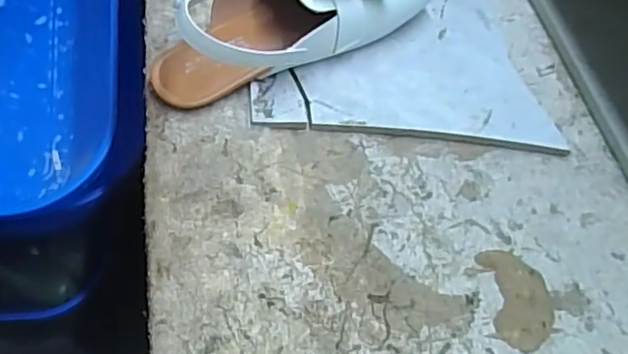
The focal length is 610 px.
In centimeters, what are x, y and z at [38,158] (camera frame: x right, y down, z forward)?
(-38.4, -2.6, 79.7)

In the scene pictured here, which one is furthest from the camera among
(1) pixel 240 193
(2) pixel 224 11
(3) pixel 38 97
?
(3) pixel 38 97

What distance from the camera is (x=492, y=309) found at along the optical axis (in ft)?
1.188

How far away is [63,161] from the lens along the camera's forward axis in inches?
31.53

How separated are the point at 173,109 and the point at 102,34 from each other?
0.537 metres

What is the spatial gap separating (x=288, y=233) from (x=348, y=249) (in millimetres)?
37

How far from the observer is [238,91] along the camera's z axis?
42.8cm

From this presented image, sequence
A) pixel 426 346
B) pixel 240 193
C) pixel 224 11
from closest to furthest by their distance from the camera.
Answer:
pixel 426 346 → pixel 240 193 → pixel 224 11

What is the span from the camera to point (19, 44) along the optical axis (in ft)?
2.819

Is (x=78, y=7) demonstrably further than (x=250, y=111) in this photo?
Yes

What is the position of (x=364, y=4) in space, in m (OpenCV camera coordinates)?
(0.031, -0.115, 0.417)

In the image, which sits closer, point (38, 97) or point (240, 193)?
point (240, 193)

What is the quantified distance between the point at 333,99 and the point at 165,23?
14.7 centimetres

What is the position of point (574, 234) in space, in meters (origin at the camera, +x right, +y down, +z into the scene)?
(0.152, 0.035, 0.391)

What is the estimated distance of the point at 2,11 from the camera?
87.6 centimetres

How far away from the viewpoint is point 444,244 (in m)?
0.382

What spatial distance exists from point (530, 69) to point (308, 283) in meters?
0.232

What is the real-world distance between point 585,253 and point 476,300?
74mm

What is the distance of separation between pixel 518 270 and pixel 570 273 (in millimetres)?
29

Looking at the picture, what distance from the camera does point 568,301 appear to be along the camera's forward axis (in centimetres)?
36.8

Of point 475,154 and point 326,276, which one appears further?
point 475,154

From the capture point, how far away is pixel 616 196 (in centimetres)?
40.5

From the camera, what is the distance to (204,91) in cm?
41.1
